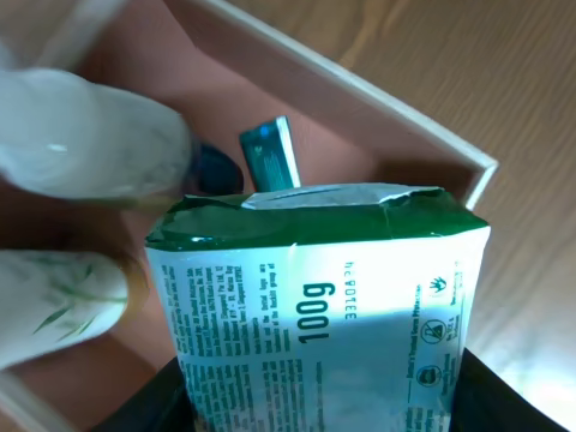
Q: From the camera's point of view, which is nearer: the spot at pixel 415,66 or the spot at pixel 317,316?
A: the spot at pixel 317,316
Q: Which has the larger depth value, the spot at pixel 372,48 or the spot at pixel 198,24?
A: the spot at pixel 372,48
Q: i need the depth for the spot at pixel 545,107
Roughly is fine.
A: 9in
Q: Now find how far the spot at pixel 415,66 is from the spot at pixel 317,316. Roughly is fine.
A: 9in
Q: depth of the spot at pixel 315,163
Roughly is fine.
A: 10in
